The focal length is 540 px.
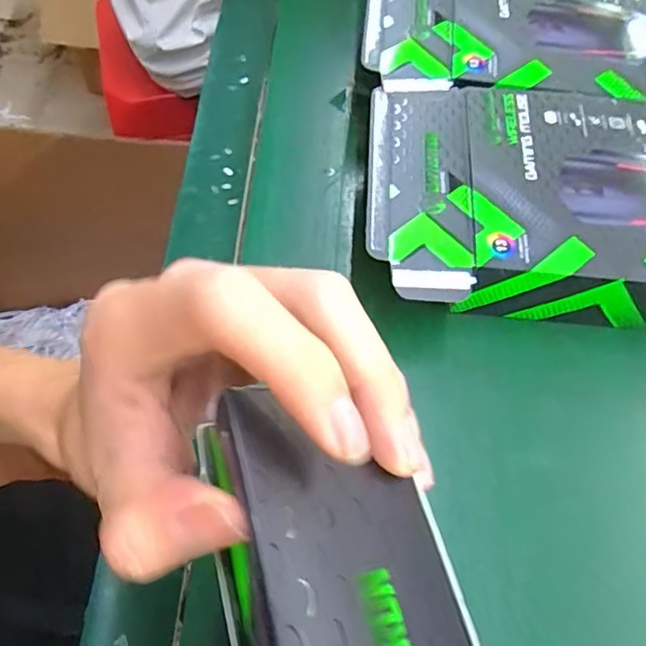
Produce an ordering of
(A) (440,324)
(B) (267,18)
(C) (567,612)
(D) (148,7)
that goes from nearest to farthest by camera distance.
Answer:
(C) (567,612) → (A) (440,324) → (B) (267,18) → (D) (148,7)

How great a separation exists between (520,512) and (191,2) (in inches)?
28.01

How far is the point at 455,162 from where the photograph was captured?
0.385 metres

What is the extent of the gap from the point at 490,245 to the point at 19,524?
0.420 meters

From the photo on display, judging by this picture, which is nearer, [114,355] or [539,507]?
[114,355]

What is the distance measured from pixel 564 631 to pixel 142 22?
834 mm

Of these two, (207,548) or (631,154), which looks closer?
(207,548)

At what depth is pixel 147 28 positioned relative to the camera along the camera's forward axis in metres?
0.770

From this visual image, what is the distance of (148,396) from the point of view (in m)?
0.148

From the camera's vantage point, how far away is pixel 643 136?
15.83 inches

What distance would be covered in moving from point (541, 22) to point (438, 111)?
13.1 centimetres

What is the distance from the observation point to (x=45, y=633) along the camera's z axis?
14.33 inches

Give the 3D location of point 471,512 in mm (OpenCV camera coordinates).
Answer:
(92, 119, 325)

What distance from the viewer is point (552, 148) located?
0.390 metres

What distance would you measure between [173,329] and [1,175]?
0.759 m

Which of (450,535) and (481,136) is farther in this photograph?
(481,136)

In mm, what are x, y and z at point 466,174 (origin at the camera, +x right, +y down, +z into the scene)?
(94, -95, 381)

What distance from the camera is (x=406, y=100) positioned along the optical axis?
414 millimetres

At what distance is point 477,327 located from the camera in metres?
0.376

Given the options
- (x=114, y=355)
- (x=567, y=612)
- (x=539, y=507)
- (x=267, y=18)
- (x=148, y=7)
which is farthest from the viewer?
(x=148, y=7)

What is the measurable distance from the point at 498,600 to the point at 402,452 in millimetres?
229

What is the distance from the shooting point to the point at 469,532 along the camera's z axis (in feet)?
1.043

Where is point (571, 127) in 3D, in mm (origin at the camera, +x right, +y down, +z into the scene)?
(169, -130, 402)
